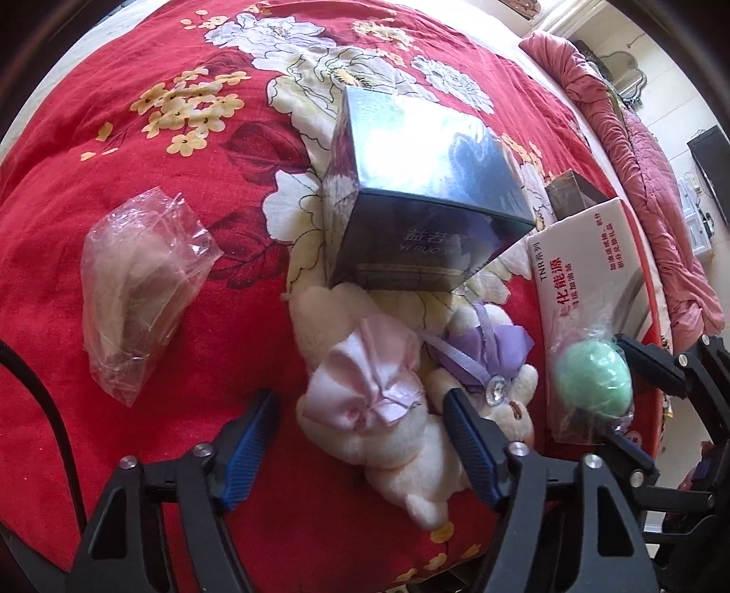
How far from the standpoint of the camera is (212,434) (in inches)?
3.84

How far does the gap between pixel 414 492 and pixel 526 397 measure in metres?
0.08

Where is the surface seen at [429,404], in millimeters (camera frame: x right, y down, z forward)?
(31, 40, 125)

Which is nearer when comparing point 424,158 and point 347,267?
point 424,158

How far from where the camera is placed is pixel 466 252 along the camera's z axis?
0.364 feet

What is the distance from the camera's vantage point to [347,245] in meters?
0.10

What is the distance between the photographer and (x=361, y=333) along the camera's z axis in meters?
0.09

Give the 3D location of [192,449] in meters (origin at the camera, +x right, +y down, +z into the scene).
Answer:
(-0.052, 0.040, 0.068)

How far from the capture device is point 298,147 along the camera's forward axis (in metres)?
0.14

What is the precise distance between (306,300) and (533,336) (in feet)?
0.50

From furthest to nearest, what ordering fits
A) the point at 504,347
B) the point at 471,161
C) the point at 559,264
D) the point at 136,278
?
1. the point at 559,264
2. the point at 504,347
3. the point at 471,161
4. the point at 136,278

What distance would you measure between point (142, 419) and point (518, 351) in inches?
7.17

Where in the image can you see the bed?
[68,255]

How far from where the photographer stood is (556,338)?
0.15 m

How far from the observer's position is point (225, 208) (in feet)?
0.38

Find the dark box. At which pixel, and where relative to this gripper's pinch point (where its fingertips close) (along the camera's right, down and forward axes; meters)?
(424,191), offset (0.020, -0.075, -0.050)

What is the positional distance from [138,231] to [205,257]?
0.03 m

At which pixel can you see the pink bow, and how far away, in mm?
[365,401], 85 mm

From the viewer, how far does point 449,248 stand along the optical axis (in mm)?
107

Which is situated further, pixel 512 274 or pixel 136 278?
pixel 512 274
